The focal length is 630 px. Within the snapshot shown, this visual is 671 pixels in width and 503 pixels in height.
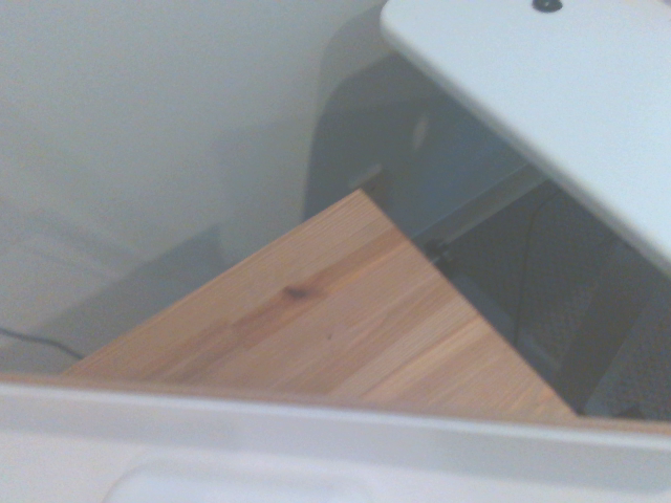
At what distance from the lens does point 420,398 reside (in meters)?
0.509

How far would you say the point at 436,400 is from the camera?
50.7 cm
